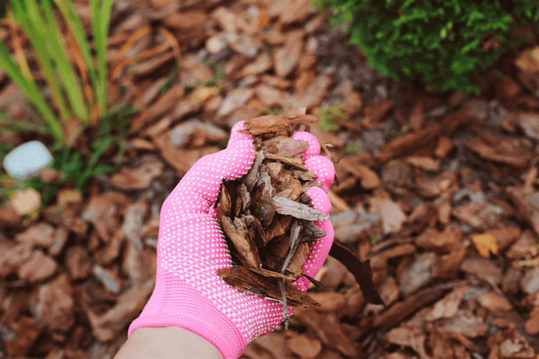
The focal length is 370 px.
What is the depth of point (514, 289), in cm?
33.2
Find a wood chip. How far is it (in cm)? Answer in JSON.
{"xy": [298, 209], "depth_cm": 24.5}
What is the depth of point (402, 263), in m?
0.36
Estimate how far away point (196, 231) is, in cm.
25.5
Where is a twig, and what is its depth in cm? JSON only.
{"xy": [287, 261], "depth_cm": 24.9}
